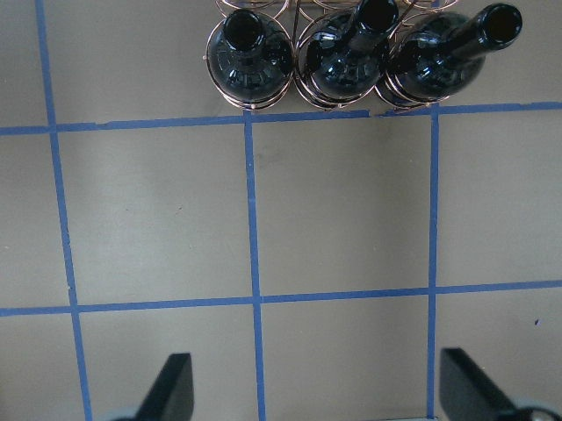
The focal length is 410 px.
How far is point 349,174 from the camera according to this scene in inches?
20.57

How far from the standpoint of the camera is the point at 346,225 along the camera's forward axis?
1.748ft

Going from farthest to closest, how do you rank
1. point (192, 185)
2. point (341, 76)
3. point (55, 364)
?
point (55, 364) > point (192, 185) > point (341, 76)

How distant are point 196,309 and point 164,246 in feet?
0.314

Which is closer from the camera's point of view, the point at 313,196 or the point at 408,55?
the point at 408,55

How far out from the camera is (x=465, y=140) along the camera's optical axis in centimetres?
51.9

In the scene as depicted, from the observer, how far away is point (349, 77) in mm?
344

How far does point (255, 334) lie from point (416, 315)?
8.69 inches

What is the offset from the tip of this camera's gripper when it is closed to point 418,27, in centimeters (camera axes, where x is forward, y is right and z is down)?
(19.6, 10.5, -21.8)

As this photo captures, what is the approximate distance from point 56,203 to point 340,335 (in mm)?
413

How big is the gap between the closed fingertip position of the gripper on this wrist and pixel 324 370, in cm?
43.9

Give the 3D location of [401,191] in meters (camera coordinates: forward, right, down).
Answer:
(0.527, 0.150, -0.021)

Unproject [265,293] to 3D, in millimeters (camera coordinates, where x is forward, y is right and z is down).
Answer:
(545, -28, 115)

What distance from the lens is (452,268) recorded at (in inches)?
21.45

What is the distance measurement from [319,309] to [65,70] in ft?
1.454

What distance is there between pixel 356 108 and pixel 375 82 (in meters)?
0.149

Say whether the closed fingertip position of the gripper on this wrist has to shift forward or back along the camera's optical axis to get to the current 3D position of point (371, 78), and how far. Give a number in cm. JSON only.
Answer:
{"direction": "forward", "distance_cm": 19.1}

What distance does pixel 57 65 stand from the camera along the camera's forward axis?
49.5 centimetres

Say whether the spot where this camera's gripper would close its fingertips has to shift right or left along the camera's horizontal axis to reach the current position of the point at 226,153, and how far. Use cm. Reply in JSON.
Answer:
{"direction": "left", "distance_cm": 8.7}

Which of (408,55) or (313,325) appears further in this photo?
(313,325)

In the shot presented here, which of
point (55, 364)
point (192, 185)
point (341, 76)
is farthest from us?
point (55, 364)

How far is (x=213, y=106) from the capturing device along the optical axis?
0.506 m

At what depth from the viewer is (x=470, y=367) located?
0.128 metres

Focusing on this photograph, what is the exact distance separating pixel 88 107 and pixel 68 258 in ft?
0.649

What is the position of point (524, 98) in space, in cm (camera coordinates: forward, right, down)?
(51.2, 30.2, -13.9)

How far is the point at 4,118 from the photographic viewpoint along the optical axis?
50.4cm

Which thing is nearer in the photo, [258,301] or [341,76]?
[341,76]
